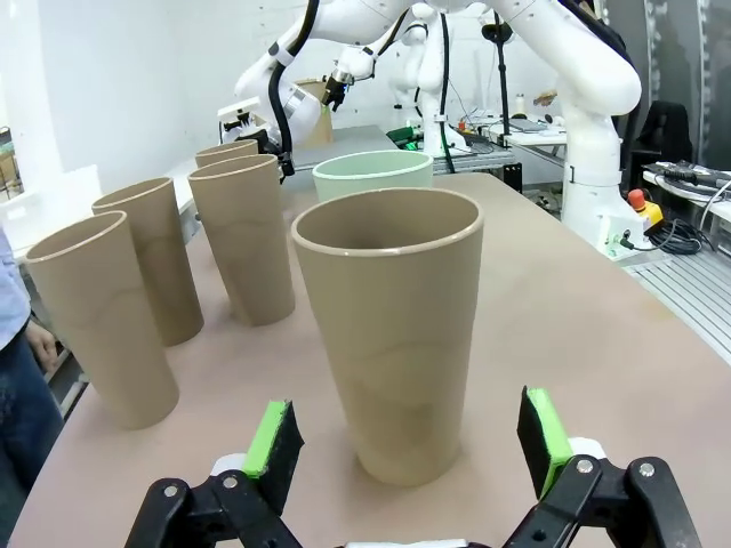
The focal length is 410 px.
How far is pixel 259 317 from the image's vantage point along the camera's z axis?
0.416 meters

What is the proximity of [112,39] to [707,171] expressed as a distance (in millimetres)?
2770

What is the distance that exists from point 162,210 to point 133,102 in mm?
2319

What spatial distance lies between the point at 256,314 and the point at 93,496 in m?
0.240

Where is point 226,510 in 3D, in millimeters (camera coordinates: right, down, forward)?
(-32, 52, 81)

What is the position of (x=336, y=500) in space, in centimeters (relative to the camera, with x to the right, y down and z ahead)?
(-1.8, 13.5, 23.1)

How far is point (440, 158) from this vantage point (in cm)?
182.7

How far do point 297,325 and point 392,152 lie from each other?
19.6 cm

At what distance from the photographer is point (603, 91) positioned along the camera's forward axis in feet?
1.844

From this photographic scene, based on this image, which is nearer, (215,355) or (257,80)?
(215,355)

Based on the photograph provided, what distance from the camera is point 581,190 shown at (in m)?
0.708

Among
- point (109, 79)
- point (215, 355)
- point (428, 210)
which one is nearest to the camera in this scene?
point (428, 210)

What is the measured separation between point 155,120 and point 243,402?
265.3cm

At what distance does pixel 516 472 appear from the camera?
23.1 cm

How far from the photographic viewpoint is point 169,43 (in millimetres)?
2456

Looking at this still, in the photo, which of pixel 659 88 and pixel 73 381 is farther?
pixel 659 88

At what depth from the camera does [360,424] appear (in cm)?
21.5

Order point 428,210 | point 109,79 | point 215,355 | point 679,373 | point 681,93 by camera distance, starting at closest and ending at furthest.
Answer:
point 428,210 < point 679,373 < point 215,355 < point 109,79 < point 681,93

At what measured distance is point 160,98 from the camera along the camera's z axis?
238.1cm

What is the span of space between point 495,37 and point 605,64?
4.581 ft

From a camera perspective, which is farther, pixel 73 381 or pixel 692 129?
pixel 692 129

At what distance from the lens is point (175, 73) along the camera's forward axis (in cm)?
258.7

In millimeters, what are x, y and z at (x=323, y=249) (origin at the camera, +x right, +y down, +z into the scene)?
(-16, -12, 156)
